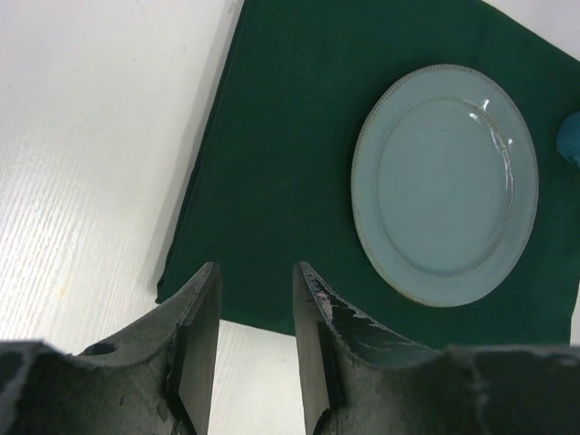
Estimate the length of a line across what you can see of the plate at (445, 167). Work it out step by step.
Physical size ≈ 21.9 cm
Edge pixels: (444, 65), (444, 306)
Apparent size = 306 - 65 = 241 px
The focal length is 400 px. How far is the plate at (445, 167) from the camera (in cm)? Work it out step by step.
Distance = focal length · physical size / apparent size = 400 · 21.9 / 241 = 36.3 cm
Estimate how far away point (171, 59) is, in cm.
29.3
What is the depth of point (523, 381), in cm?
3.1
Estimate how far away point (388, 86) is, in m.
0.354
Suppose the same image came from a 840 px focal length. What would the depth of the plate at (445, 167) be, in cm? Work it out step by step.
Distance = focal length · physical size / apparent size = 840 · 21.9 / 241 = 76.3 cm
